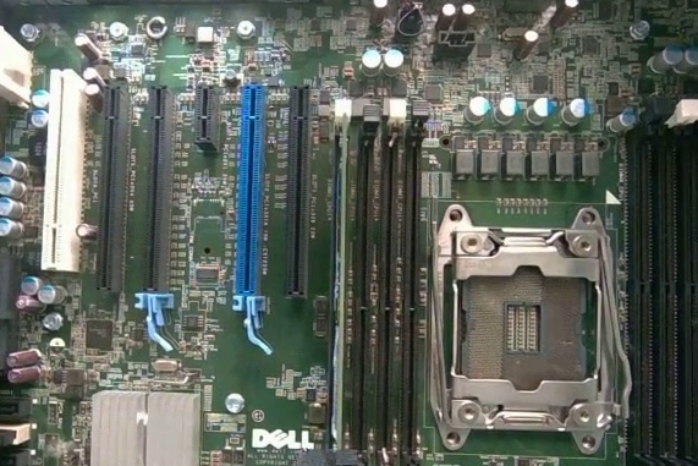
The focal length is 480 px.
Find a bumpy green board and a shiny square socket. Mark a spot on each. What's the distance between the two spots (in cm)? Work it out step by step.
Bumpy green board: at (209, 234), depth ≈ 21.4 cm
Shiny square socket: at (523, 330), depth ≈ 20.3 cm
Gap in the image plane ≈ 14.1 cm
Depth gap = 21.4 - 20.3 = 1.1 cm
Distance = √(gap in the image plane² + depth gap²) = √(14.1² + 1.1²) = 14.1 cm
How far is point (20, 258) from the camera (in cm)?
21.3
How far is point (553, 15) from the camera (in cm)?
20.8
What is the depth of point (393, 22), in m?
0.21
